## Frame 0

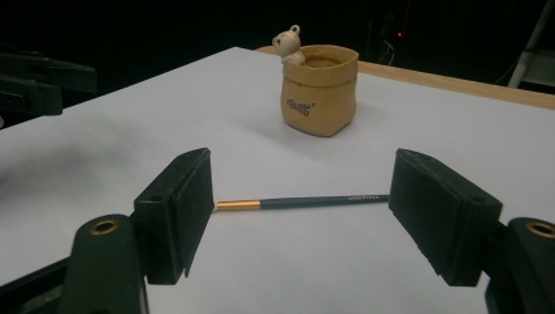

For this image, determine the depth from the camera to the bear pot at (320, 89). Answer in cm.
27 cm
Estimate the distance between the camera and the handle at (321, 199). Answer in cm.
23 cm
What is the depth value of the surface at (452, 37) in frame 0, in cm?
140 cm
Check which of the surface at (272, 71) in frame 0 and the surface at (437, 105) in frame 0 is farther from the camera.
the surface at (272, 71) in frame 0
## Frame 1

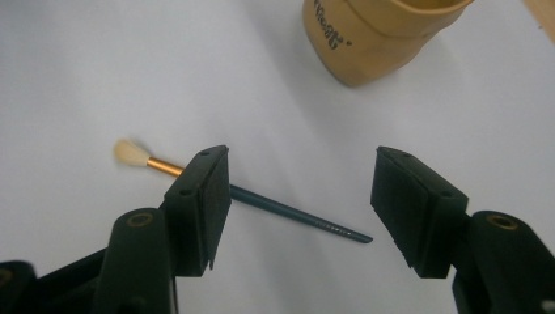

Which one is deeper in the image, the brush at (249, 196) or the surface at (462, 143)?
the surface at (462, 143)
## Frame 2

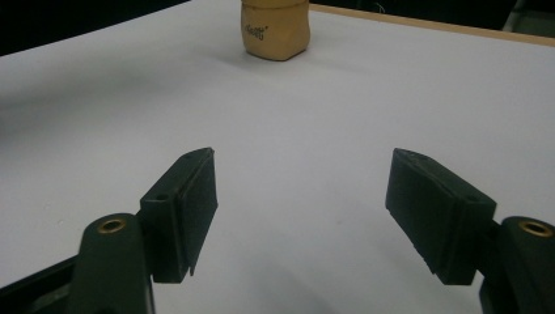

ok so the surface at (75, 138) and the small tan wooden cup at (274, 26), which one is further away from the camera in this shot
the small tan wooden cup at (274, 26)
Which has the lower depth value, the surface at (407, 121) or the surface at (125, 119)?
the surface at (407, 121)
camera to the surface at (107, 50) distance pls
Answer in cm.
40 cm
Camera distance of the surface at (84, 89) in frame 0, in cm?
27 cm
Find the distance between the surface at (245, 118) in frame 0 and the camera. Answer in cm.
36 cm
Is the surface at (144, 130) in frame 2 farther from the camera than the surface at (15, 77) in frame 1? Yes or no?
yes
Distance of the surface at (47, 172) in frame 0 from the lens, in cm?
30 cm
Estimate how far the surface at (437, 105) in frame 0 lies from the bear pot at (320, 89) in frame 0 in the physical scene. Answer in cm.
16 cm
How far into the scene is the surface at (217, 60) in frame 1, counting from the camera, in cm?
19 cm
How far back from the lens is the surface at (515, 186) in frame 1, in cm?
20 cm
